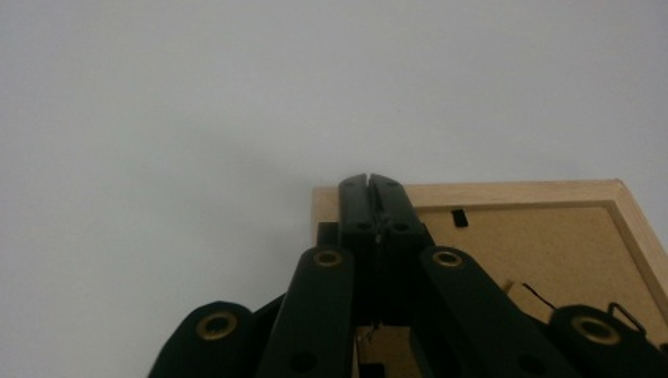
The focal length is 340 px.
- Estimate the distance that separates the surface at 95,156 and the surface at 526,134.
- 21.0 cm
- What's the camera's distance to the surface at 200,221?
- 13.9 cm
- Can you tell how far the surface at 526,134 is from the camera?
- 18.2 cm
